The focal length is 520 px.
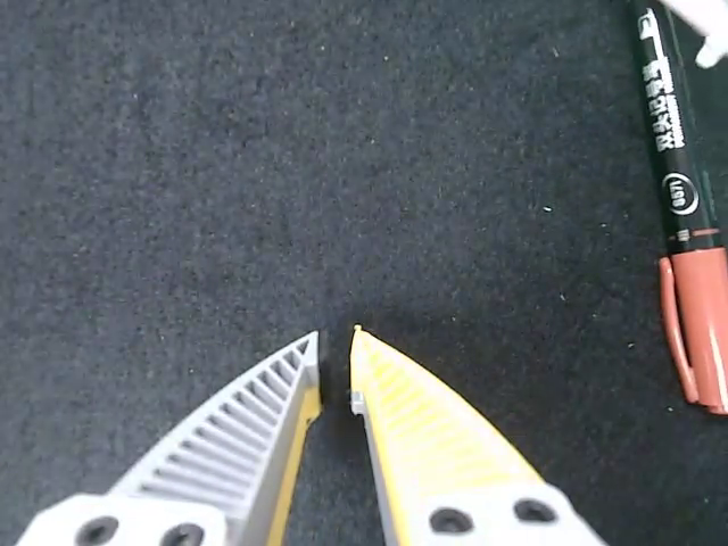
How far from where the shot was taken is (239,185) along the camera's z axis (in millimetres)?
154

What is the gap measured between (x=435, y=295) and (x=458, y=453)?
67 millimetres

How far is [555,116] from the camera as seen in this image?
16.2cm

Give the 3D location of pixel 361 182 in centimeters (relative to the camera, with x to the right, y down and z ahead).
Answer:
(0.3, -2.5, 15.5)

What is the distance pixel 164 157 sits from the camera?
6.05 inches

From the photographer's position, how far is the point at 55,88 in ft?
0.518

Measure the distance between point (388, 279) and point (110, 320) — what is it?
0.266ft

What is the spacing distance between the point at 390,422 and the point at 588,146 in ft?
0.364

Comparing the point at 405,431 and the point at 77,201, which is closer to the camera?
the point at 405,431

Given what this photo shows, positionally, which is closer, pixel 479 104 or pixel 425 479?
pixel 425 479

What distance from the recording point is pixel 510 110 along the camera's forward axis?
0.530 ft

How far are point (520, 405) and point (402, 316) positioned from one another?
0.042 metres

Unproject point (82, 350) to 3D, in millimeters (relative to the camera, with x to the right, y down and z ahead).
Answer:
(-77, 24, 148)

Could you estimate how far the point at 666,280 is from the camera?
0.148 m

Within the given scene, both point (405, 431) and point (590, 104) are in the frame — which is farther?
point (590, 104)

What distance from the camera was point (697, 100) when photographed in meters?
0.159

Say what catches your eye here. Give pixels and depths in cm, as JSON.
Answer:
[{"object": "marker", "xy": [676, 193], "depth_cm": 15.5}]

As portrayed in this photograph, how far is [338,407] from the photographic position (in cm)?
14.4
